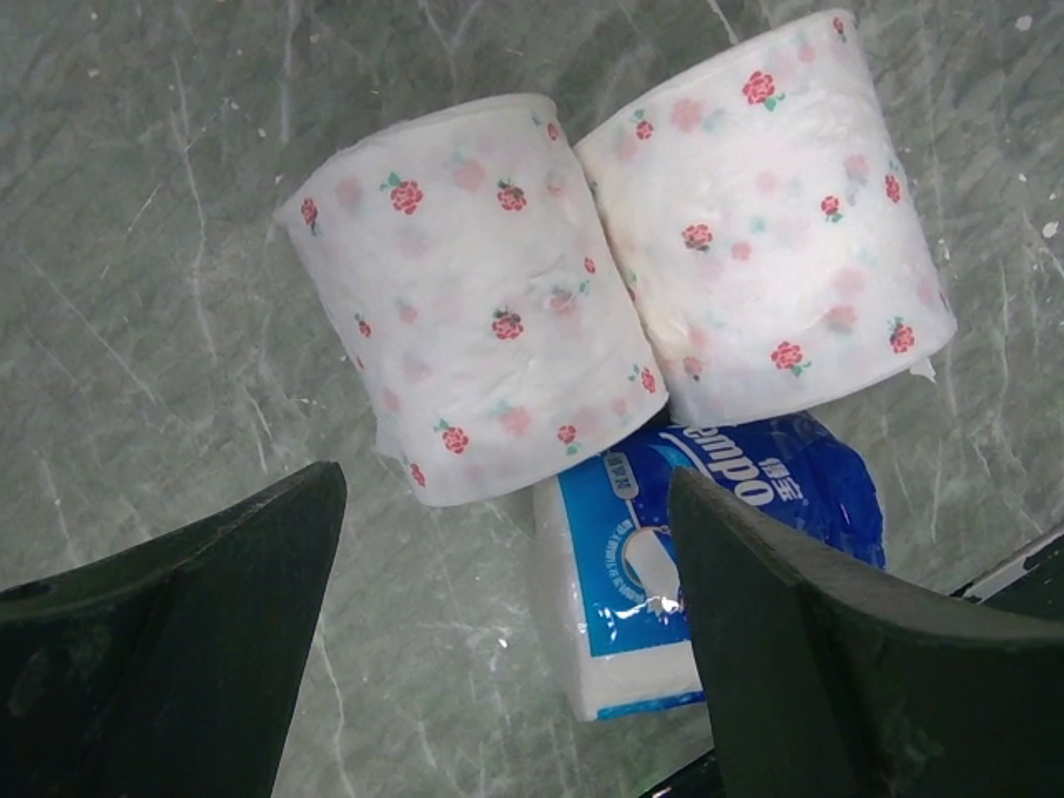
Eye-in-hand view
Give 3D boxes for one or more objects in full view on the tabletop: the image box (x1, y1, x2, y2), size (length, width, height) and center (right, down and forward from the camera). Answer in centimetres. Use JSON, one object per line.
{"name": "floral toilet paper roll", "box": [577, 12, 956, 427], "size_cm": [11.2, 9.1, 10.5], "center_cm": [7.7, -5.9, 25.2]}

